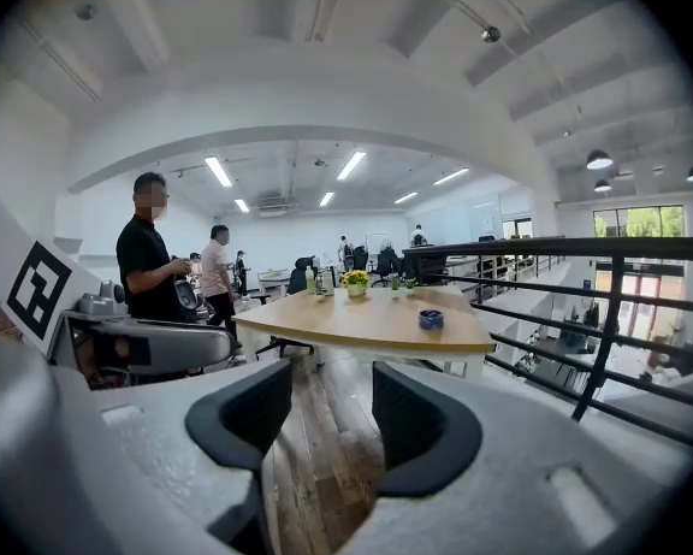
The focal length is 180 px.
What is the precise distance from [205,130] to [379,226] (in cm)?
542.5

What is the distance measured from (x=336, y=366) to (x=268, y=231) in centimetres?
470.8

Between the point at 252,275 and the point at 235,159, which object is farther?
the point at 252,275

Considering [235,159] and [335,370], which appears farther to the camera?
[235,159]

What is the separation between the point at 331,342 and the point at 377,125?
1.864 meters

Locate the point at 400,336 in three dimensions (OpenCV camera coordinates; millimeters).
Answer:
(176, 192, 572)

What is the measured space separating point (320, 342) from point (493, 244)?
107.9cm

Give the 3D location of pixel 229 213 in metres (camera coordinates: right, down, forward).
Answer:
(-3.573, -1.965, 4.759)

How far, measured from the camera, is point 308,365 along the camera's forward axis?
1597 mm

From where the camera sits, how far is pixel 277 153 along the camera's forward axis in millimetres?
3291

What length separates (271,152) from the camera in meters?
3.194

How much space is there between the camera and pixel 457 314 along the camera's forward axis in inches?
26.18

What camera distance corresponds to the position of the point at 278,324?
30.58 inches

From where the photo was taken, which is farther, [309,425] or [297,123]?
[297,123]

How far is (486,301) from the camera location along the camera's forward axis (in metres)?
2.497

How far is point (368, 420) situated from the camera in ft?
3.199

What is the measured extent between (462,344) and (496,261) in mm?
3083

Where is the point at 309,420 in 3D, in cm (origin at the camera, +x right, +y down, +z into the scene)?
(-22.2, 92.4, 98.3)

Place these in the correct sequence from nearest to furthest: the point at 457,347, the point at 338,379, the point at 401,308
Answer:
1. the point at 457,347
2. the point at 401,308
3. the point at 338,379

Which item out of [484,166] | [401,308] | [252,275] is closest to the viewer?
[401,308]

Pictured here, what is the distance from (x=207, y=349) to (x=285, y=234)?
556.6 centimetres

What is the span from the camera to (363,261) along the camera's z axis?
380.6 cm

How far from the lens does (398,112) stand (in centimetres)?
147.0
